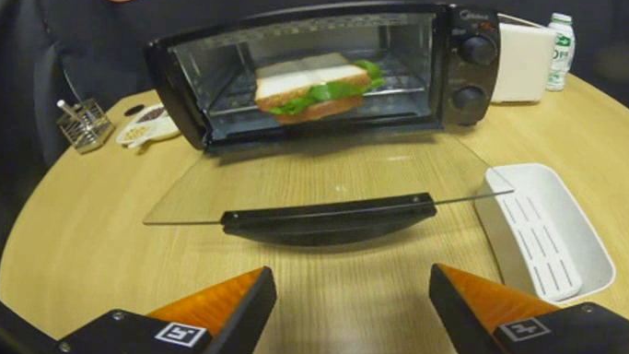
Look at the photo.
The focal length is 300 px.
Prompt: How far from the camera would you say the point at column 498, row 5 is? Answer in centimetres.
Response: Its depth is about 58.9 cm.

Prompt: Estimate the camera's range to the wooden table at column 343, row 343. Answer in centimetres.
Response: About 18.2 cm.

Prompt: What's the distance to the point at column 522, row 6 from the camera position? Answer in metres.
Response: 0.571 m, roughly.

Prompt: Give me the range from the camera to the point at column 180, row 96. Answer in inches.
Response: Somewhere near 11.7 in.

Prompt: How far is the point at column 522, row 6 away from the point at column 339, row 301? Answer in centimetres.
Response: Straight line: 94.9 cm.

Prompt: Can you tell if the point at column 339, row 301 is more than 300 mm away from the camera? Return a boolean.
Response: false

